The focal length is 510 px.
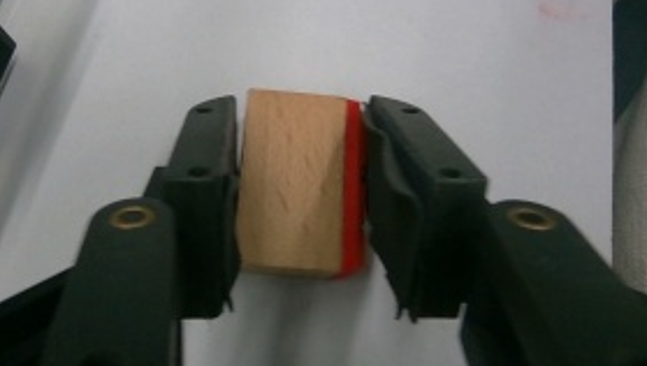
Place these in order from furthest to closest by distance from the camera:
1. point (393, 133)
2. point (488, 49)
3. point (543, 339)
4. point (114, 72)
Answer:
1. point (488, 49)
2. point (114, 72)
3. point (393, 133)
4. point (543, 339)

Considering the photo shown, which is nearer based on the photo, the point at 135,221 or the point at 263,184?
the point at 135,221

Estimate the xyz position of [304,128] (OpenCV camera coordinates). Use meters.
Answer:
(-0.004, -0.010, 0.096)

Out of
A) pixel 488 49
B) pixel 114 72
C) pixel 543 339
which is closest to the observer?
pixel 543 339

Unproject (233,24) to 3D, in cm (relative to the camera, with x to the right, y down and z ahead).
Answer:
(-2.3, -3.9, 12.2)

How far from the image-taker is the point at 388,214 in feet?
0.290

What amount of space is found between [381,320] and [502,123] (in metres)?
0.056

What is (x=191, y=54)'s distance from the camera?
4.62 inches

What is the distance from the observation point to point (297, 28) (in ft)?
0.408

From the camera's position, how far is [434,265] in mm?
80

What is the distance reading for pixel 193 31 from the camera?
0.391ft

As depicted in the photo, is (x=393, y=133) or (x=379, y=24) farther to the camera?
(x=379, y=24)

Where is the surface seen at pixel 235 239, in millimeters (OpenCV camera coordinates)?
(-16, 10, 88)

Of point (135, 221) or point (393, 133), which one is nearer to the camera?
point (135, 221)

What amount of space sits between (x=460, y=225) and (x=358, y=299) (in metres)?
0.038

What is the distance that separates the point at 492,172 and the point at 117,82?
0.090 meters

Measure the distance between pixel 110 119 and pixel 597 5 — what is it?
13.2 centimetres

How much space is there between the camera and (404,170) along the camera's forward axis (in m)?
0.086

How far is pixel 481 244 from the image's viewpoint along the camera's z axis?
0.250 ft

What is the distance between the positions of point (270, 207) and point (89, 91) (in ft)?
0.178

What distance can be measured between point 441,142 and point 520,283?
0.030 meters

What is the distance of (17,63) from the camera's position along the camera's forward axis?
0.109 metres

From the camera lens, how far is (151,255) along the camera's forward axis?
0.063 meters
